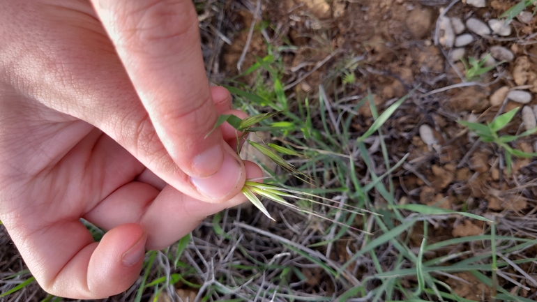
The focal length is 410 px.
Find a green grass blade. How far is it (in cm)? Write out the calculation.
Pixel: (438, 211)
Opposite edges: (395, 206), (492, 221)
Span in the image = sqrt((492 - 395)**2 + (221 - 206)**2) = 98 px
Actual span ~ 4.8 cm
Depth = focal length * actual span / span in the image = 410 * 4.8 / 98 = 20.1 cm
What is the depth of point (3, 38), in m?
0.19
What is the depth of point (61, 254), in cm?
23.3
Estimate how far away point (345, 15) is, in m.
0.27
